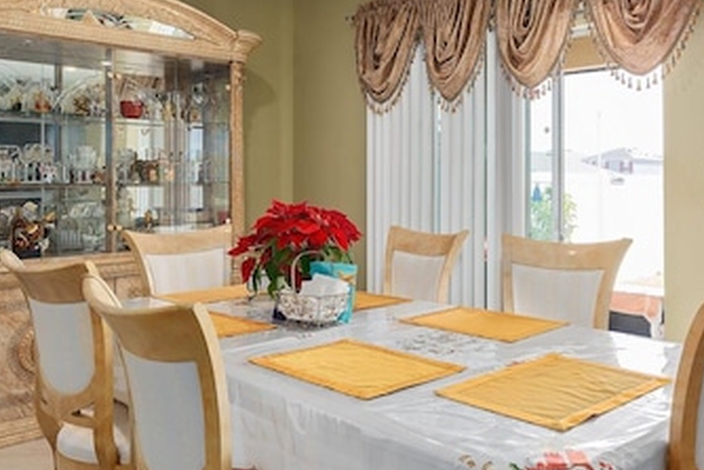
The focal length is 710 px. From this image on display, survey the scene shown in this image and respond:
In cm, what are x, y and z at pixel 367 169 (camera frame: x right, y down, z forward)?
(11, -41, 446)

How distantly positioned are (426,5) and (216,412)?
3.12 metres

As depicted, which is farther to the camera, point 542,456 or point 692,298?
point 692,298

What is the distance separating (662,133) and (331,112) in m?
2.32

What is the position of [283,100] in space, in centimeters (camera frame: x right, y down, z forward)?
(-47, -96, 508)

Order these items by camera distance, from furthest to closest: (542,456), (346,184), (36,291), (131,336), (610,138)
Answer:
(346,184), (610,138), (36,291), (131,336), (542,456)

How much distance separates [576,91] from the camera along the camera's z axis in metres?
3.51

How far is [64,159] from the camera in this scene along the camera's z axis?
13.0ft

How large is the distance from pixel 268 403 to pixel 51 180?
2.81m

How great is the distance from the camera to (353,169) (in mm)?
4620

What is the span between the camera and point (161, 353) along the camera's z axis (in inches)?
53.4

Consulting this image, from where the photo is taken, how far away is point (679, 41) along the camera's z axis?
2.82 meters

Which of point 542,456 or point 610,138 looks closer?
point 542,456

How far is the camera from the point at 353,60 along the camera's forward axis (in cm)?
456

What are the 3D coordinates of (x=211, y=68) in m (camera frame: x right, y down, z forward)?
(-0.82, -1.00, 4.31)

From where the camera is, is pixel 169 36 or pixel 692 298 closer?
pixel 692 298

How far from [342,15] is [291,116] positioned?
2.79ft

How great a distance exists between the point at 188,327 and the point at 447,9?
297cm

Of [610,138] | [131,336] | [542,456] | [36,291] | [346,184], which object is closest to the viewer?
[542,456]

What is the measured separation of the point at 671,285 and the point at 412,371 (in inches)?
73.2

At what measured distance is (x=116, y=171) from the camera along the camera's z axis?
4105 millimetres

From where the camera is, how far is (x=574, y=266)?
2.42m

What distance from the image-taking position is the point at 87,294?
1590mm
